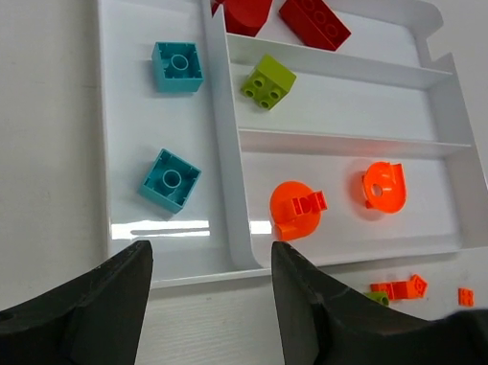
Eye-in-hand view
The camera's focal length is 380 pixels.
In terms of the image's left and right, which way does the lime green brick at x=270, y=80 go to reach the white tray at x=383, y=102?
right

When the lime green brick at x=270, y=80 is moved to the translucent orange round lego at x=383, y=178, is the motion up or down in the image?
down

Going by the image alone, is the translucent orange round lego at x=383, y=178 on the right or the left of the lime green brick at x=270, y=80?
right

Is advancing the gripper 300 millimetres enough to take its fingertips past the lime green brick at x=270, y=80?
yep

